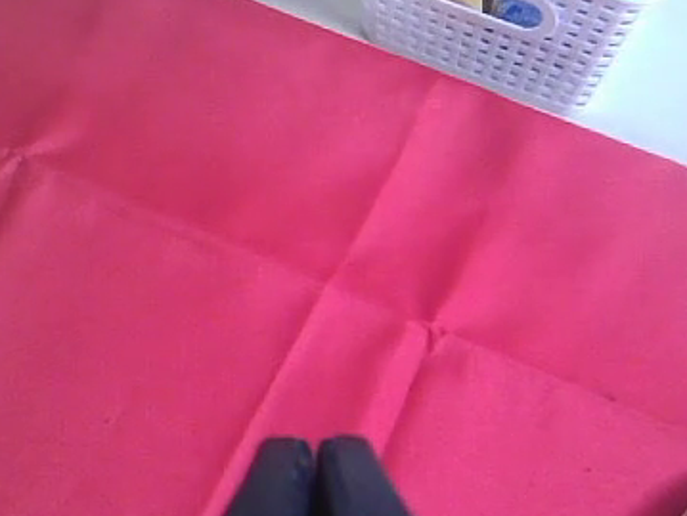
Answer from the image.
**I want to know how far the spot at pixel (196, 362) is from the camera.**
Around 15.5 inches

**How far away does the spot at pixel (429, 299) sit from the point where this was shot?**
Around 16.2 inches

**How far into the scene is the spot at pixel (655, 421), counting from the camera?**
Around 15.3 inches

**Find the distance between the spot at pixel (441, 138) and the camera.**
Around 17.5 inches

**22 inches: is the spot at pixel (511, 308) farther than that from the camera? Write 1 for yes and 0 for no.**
0

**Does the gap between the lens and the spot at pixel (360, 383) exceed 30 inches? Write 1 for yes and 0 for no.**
0

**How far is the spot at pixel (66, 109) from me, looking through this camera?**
Around 17.7 inches

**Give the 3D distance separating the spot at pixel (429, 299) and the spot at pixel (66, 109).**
Around 7.8 inches

